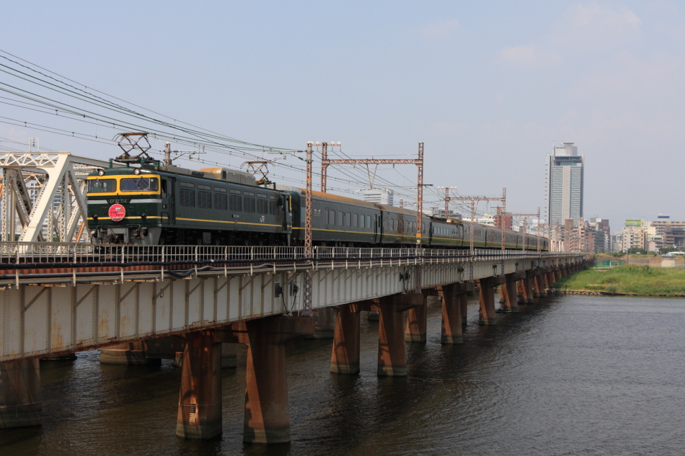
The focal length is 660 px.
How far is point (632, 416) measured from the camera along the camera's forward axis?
3806 cm

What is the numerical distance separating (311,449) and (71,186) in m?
20.6

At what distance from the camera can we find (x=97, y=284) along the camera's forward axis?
19.2m

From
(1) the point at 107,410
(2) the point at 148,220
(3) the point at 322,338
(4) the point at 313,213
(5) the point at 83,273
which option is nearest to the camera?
(5) the point at 83,273

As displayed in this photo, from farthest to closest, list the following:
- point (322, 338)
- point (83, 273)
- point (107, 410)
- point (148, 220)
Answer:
point (322, 338) > point (107, 410) > point (148, 220) > point (83, 273)

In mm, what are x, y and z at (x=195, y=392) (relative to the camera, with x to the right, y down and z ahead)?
(-6723, 7529, 30172)

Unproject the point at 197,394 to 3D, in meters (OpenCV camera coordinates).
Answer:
(-6.64, 7.61, 30.25)

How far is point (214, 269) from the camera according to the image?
23891 mm

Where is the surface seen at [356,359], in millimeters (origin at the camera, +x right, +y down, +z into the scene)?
(991, 9297, 46625)

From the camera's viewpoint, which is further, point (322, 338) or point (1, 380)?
point (322, 338)

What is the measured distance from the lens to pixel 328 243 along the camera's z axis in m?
49.3

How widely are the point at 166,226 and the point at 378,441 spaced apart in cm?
1455

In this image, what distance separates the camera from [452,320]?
63.2m

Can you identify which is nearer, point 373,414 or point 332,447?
point 332,447

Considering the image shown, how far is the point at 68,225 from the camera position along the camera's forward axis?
3803 centimetres

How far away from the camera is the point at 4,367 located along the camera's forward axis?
3212cm

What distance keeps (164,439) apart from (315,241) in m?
18.7

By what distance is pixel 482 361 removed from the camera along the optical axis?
5456 centimetres

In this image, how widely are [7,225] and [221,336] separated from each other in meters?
14.0

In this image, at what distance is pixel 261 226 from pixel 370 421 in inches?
494

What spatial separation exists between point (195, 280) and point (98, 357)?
107ft

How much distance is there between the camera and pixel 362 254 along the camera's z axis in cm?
3994
